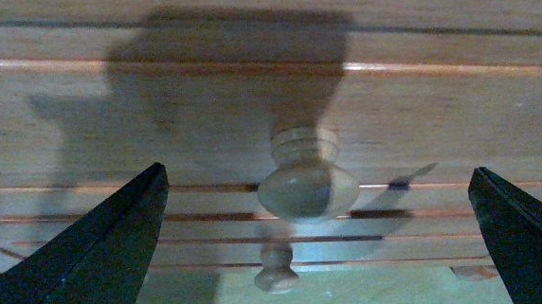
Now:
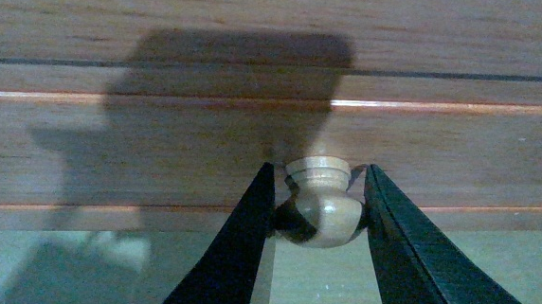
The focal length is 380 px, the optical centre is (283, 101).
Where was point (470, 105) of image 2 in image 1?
moved
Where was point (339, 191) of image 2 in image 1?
moved
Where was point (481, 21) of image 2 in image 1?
moved
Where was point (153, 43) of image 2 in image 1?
moved
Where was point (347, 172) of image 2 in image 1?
moved
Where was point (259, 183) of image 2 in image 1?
on the gripper
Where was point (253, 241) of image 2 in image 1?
on the gripper
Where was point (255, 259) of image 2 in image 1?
on the gripper
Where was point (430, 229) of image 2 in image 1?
on the gripper
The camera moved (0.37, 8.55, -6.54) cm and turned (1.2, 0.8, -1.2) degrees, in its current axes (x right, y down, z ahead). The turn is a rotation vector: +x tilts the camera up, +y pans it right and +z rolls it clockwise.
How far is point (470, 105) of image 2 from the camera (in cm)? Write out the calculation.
Same point in image 1: it moved, so can't triangulate
Estimated depth ≈ 8.1 cm
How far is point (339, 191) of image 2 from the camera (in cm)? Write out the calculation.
Same point in image 1: it moved, so can't triangulate
Estimated depth ≈ 8.9 cm
